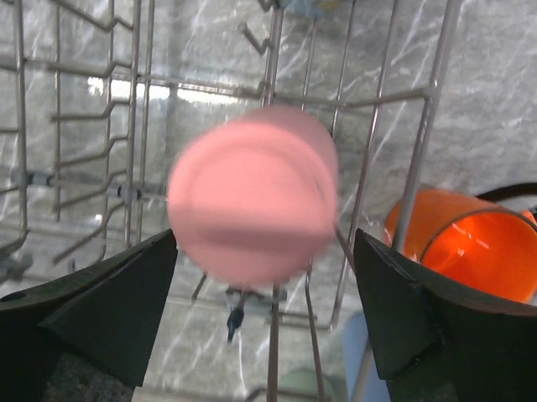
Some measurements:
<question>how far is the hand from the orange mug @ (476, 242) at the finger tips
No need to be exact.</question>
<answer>roughly 0.22 meters</answer>
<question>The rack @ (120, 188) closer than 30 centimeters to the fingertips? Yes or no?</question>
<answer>yes</answer>
